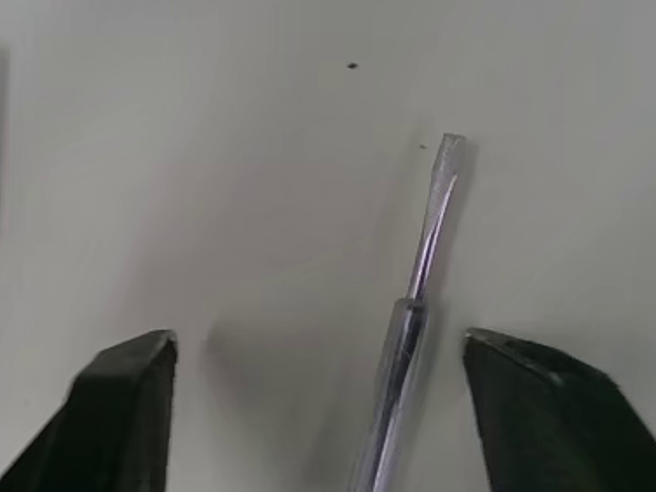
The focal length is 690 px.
The camera sees point (309, 189) at a depth of 0.11 m.
The Euclidean distance from point (309, 189) to point (140, 211) measures 0.03 m.
The estimated depth of point (116, 428) from the camera is 0.07 m.
Point (140, 211) sits 0.12 m from the camera.
